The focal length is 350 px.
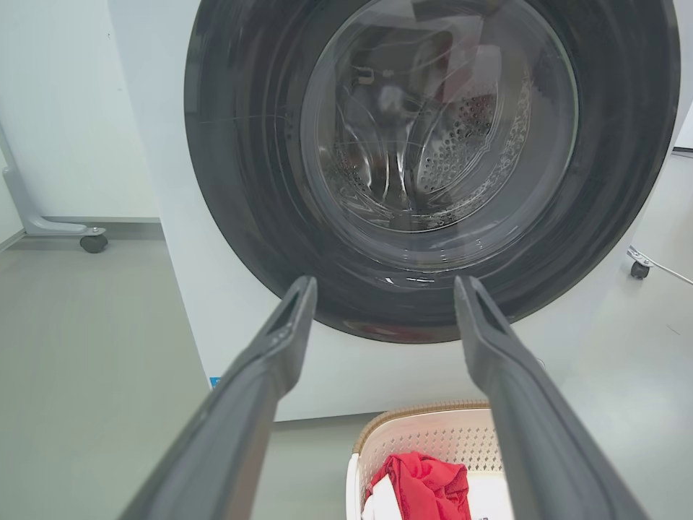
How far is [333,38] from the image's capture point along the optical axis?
1.055ft

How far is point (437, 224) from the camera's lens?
0.451 m

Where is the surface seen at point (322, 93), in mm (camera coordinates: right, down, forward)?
(-23, -163, 354)

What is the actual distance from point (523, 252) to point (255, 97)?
348 millimetres

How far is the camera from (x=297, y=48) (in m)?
0.318

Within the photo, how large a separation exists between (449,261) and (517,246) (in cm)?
8.7

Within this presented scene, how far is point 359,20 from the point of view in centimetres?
31.5

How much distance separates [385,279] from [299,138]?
189 millimetres

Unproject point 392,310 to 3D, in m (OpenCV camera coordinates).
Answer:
(0.059, 0.065, 0.441)

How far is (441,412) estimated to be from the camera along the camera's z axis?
47.1 centimetres

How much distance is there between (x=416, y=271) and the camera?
442mm

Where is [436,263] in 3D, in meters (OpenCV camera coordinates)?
(0.116, 0.004, 0.444)

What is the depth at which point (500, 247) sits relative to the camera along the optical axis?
433 mm

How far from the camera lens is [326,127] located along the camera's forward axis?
375mm

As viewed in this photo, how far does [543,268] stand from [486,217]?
9.8 centimetres

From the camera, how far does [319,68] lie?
338 millimetres
